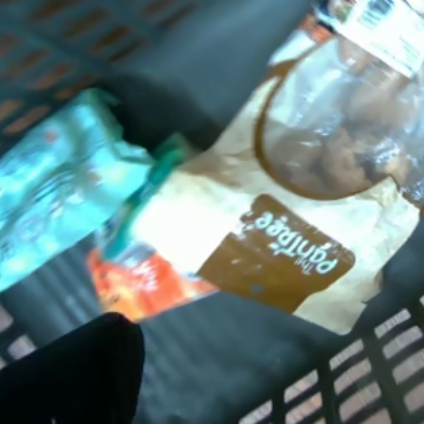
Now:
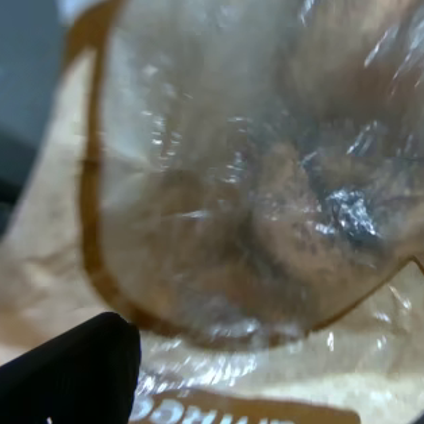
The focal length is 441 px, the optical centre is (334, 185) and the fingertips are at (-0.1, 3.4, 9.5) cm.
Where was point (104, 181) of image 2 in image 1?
[266, 128]
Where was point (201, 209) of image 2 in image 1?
[310, 142]
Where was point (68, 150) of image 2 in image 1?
[252, 114]
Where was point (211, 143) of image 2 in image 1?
[315, 120]
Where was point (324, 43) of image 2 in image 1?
[366, 90]
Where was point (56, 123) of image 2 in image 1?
[250, 102]
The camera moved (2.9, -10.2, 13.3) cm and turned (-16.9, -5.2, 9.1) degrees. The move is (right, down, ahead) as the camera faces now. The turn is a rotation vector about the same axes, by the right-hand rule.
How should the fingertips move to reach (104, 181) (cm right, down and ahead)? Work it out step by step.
Same point in image 1: (266, 128)
Lens distortion: small
Without the rotation = (266, 128) rotated by (16.9, 5.2, -9.1) degrees = (283, -2)
Parallax in y = -2 - 181 = -183 px
Pixels from centre = -2 - 185 = -187 px
Depth = (focal length · move down - pixels from centre · move ahead) / parallax = (441 · (-10.2) - (-187) · 13.3) / (-183) = (-4498.2 - (-2487.1)) / (-183) = -2011.1 / (-183) = 11.0 cm
Right of the camera = (x - centre x) · depth / focal length = (104 - 334) · 11.0 / 441 = -5.7 cm
Down from the camera = (y - centre y) · depth / focal length = (181 - 185) · 11.0 / 441 = -0.1 cm
Offset = (right, down, depth) - fingertips = (-5.7, -0.1, 11.0) - (-0.1, 3.4, 9.5) = (-5.6, -3.5, 1.5) cm
Would the fingertips close on that exact spot? no
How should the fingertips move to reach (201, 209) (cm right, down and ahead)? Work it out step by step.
Same point in image 1: (310, 142)
Lens distortion: small
Without the rotation = (310, 142) rotated by (16.9, 5.2, -9.1) degrees = (332, 5)
Parallax in y = 5 - 209 = -204 px
Pixels from centre = 5 - 185 = -180 px
Depth = (focal length · move down - pixels from centre · move ahead) / parallax = (441 · (-10.2) - (-180) · 13.3) / (-204) = (-4498.2 - (-2394)) / (-204) = -2104.2 / (-204) = 10.3 cm
Right of the camera = (x - centre x) · depth / focal length = (201 - 334) · 10.3 / 441 = -3.1 cm
Down from the camera = (y - centre y) · depth / focal length = (209 - 185) · 10.3 / 441 = 0.6 cm
Offset = (right, down, depth) - fingertips = (-3.1, 0.6, 10.3) - (-0.1, 3.4, 9.5) = (-3.0, -2.8, 0.8) cm
Would the fingertips close on that exact spot? no
